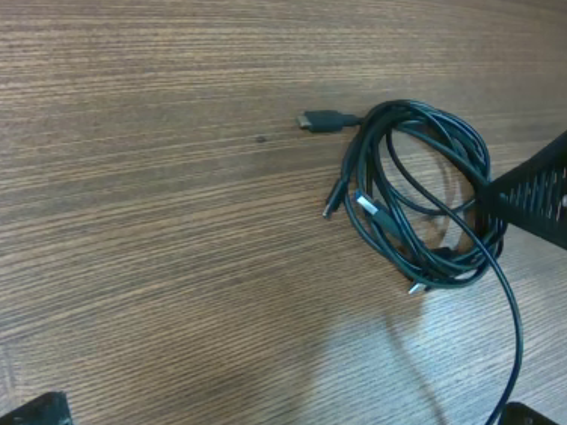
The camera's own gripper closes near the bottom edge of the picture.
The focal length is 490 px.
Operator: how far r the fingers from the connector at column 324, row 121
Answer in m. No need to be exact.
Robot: about 0.23 m
